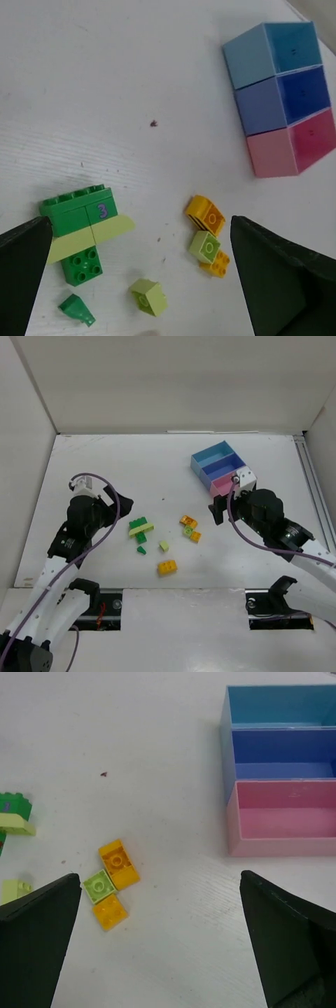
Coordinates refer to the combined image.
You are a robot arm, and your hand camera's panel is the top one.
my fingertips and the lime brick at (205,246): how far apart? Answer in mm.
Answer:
257 mm
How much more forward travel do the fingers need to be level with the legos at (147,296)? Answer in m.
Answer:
0.030 m
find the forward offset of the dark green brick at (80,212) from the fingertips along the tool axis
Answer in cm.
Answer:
7.6 cm
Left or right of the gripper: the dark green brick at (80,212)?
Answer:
left
